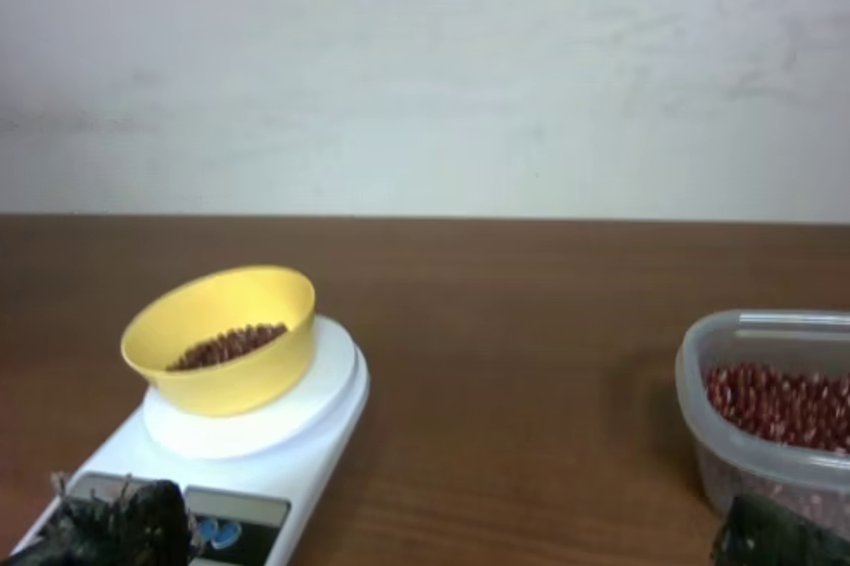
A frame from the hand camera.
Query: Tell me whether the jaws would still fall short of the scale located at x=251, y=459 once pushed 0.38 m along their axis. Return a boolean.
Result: False
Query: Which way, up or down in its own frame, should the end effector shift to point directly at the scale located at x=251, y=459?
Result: down
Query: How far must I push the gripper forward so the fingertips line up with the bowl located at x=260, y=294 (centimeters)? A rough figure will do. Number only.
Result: 30
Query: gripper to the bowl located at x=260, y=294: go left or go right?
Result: left
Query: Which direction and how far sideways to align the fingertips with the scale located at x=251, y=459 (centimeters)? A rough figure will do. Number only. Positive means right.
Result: -13
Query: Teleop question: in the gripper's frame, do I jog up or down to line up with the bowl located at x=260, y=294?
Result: down
